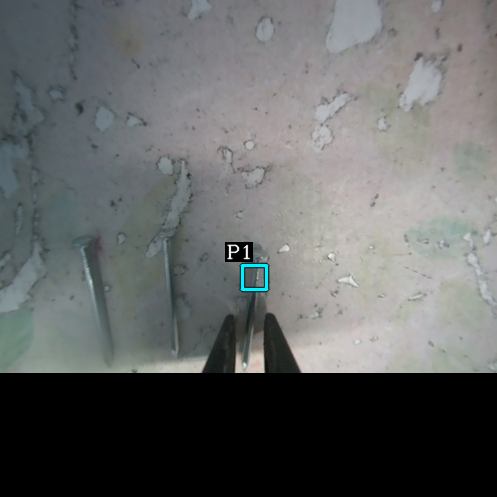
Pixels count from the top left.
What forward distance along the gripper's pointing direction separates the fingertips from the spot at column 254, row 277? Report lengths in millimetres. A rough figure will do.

6 mm

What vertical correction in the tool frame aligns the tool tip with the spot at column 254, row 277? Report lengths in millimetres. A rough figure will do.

18 mm up

